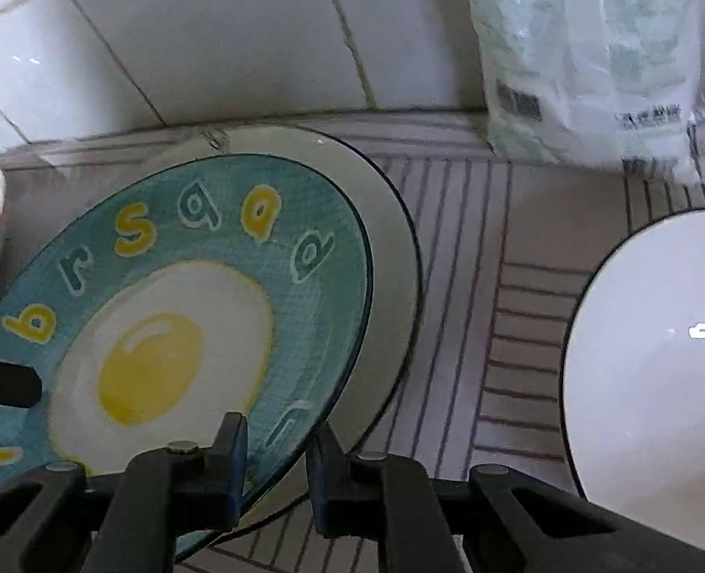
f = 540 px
The distance between the camera and the point at (593, 235) comes out to 0.231 metres.
The point at (52, 451) appears at a camera distance of 0.189 metres.
Comparing the point at (114, 408) and the point at (508, 526), the smaller distance from the camera belongs to the point at (508, 526).
The depth of the point at (187, 458) is 0.093 metres.
